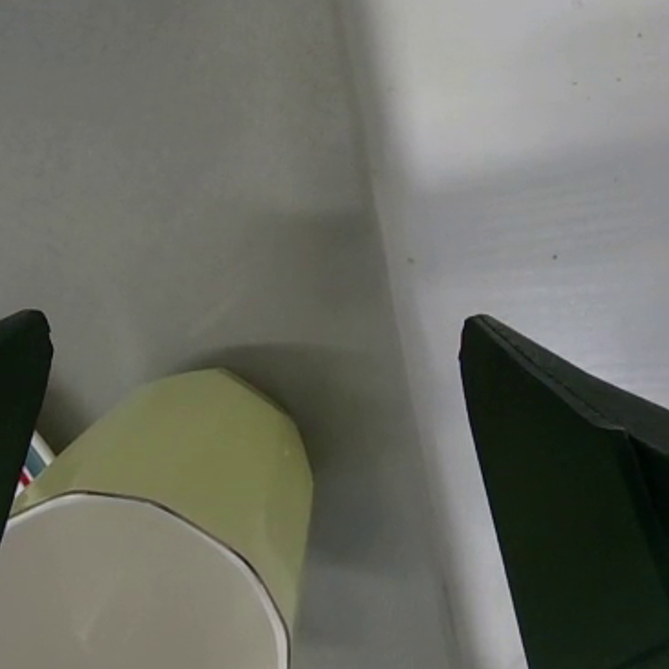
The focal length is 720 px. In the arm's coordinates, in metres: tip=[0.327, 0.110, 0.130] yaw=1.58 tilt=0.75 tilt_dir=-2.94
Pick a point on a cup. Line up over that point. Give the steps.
Cup: at (150, 558)
Going straight down, the gripper lands at: (316, 252)
Offset right in the picture ≈ -0.025 m
Offset up in the picture ≈ -0.055 m
Picture right, in the arm's axes = (cos(yaw), sin(yaw)) = (cos(1.58), sin(1.58)) = (-0.009, 1.000)
Picture up, in the arm's axes = (-sin(yaw), cos(yaw)) = (-1.000, -0.009)
Move = offset right · picture right + offset up · picture up = -0.025 · (-0.009, 1.000) + (-0.055) · (-1.000, -0.009) = (0.055, -0.025) m
Goal = tip + move = (0.327, 0.110) + (0.055, -0.025) = (0.382, 0.085) m
Distance to move = √(0.055² + (-0.025)²) = 0.060 m
Lined up already (within 0.02 m)? 0.060 ≥ 0.02, so no
